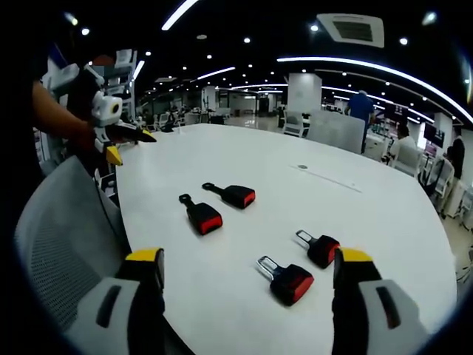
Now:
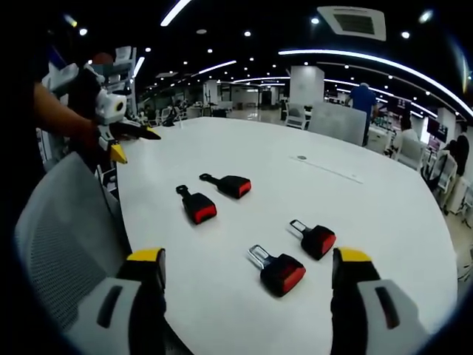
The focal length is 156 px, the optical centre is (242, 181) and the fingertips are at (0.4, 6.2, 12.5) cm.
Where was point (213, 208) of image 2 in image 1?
[219, 218]
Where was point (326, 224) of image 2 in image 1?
[329, 233]
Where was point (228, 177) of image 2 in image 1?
[231, 187]
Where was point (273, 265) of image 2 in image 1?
[282, 275]
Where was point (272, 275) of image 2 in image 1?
[281, 285]
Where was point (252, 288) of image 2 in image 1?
[261, 297]
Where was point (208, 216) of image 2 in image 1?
[214, 227]
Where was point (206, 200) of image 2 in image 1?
[212, 210]
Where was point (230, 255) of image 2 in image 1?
[237, 266]
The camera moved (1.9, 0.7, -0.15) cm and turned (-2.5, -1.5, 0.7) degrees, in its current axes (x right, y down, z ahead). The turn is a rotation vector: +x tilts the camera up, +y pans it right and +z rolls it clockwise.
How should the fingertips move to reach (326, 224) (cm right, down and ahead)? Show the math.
Same point in image 1: (329, 233)
Lens distortion: too large to triangulate
Estimated depth ≈ 26.8 cm
Right of the camera ≈ 16.6 cm
Down from the camera ≈ 8.5 cm
From the fingertips = (right, down, depth) - fingertips = (16.6, 8.5, 26.8) - (0.4, 6.2, 12.5) = (16.2, 2.3, 14.3) cm
Would the fingertips close on that exact spot? no
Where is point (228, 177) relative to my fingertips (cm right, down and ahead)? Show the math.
Same point in image 1: (231, 187)
Lens distortion: small
Without the rotation = (231, 187) rotated by (2.5, 1.5, -0.7) degrees = (235, 180)
Disparity in x = 235 - 228 = 7 px, too small to triangulate
Estimated depth ≈ 37.8 cm
Right of the camera ≈ -3.5 cm
Down from the camera ≈ -0.8 cm
From the fingertips = (right, down, depth) - fingertips = (-3.5, -0.8, 37.8) - (0.4, 6.2, 12.5) = (-3.9, -7.0, 25.3) cm
Would the fingertips close on that exact spot? no
